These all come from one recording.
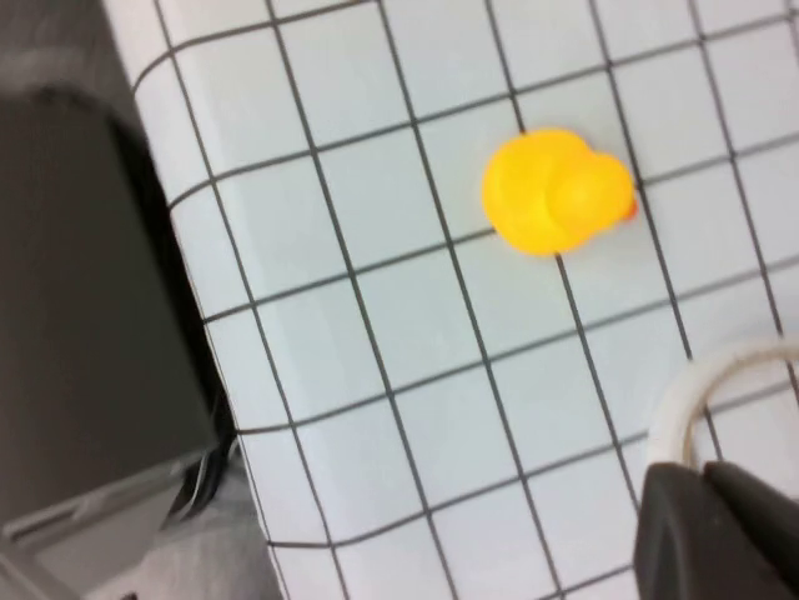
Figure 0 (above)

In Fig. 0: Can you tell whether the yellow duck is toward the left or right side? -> right
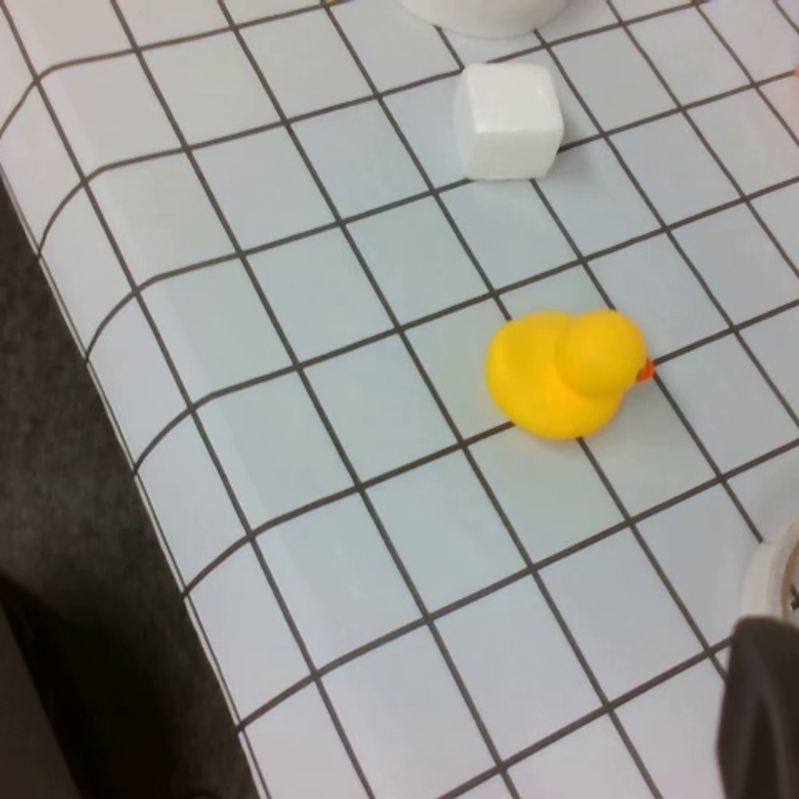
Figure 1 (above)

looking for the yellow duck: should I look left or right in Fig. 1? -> right
